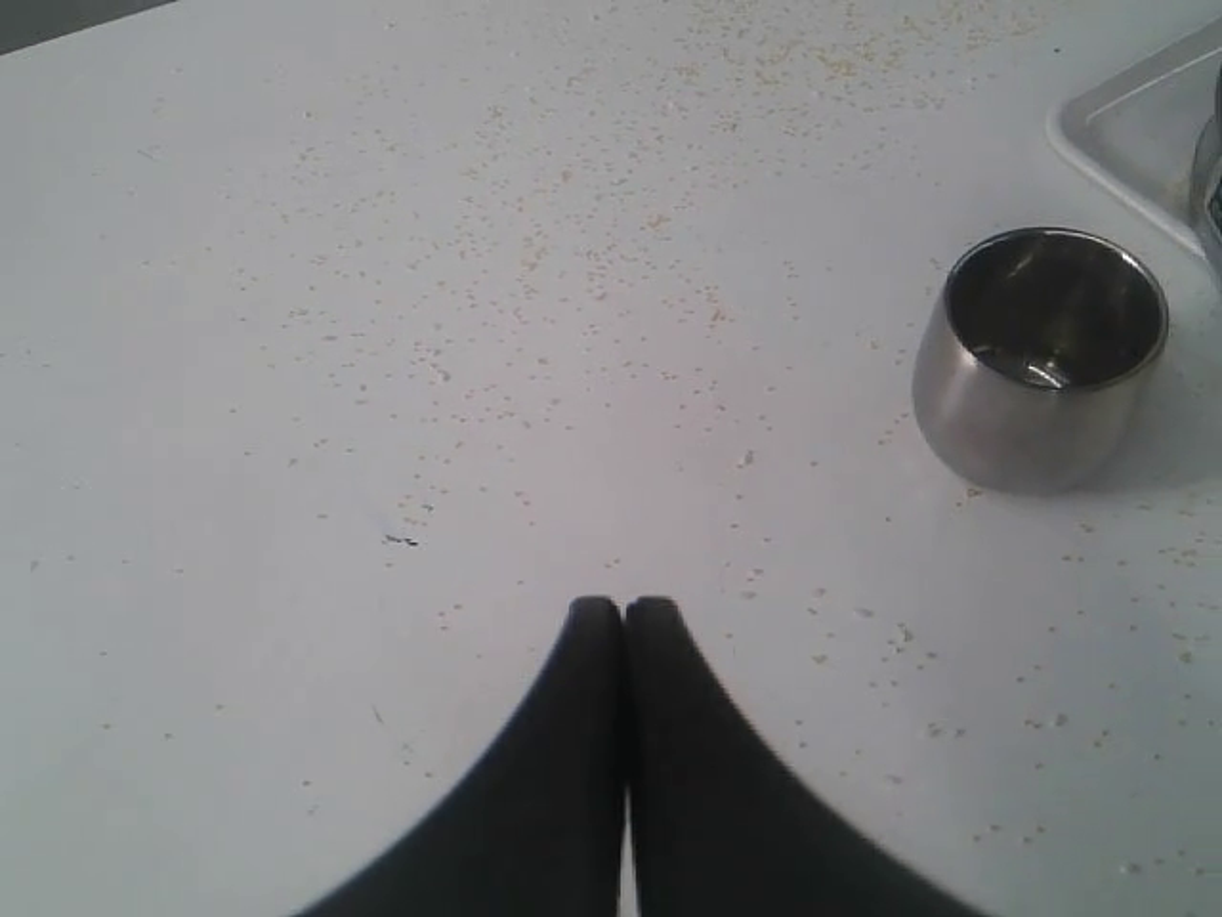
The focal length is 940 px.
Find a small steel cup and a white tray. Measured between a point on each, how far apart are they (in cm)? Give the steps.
Small steel cup: at (1045, 335), depth ≈ 34.3 cm
White tray: at (1131, 132), depth ≈ 43.0 cm
Gap across the image ≈ 12.6 cm
Depth gap = 43.0 − 34.3 = 8.7 cm
Straight-line distance = √(gap across the image² + depth gap²) = √(12.6² + 8.7²) = 15.3 cm
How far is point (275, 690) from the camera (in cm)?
34.6
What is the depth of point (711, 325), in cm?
40.9
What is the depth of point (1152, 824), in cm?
28.4
